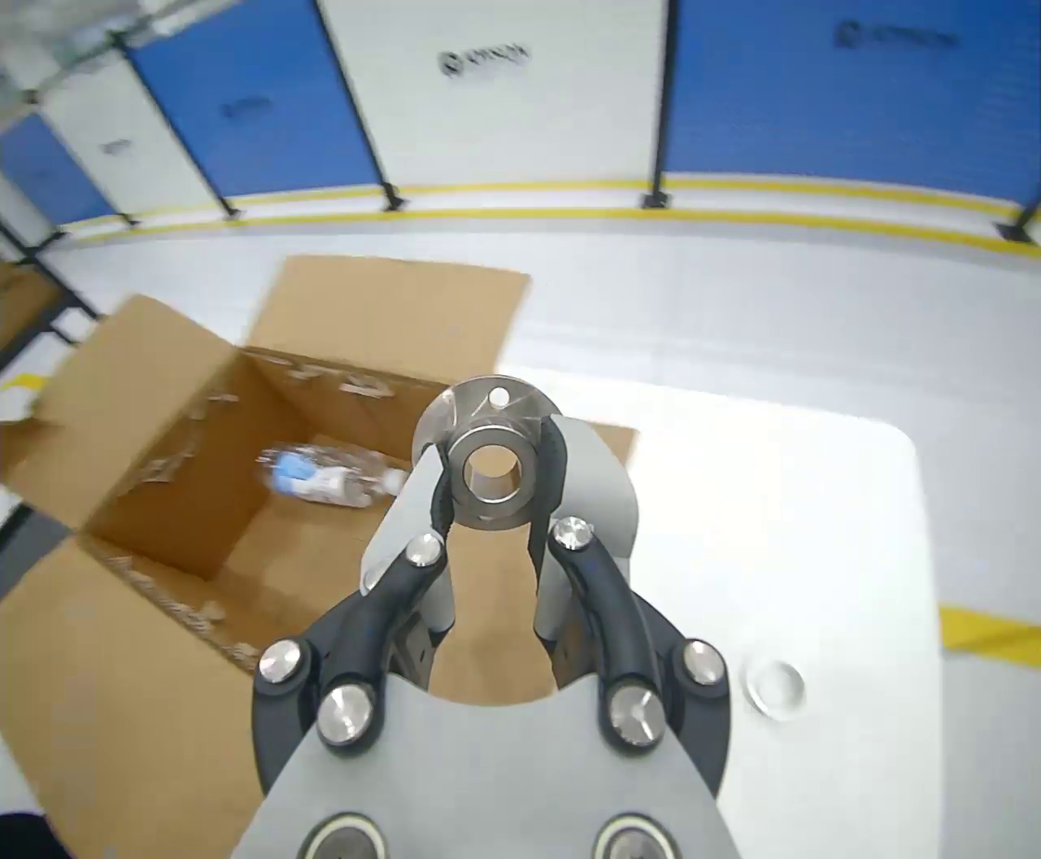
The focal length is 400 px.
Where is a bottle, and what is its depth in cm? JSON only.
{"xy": [352, 475], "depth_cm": 42.9}
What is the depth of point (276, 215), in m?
2.38
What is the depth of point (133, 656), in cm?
24.3
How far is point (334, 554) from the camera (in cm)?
43.2
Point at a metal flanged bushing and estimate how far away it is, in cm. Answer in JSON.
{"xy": [482, 412], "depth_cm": 14.7}
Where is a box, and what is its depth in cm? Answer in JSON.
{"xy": [124, 723], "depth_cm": 22.0}
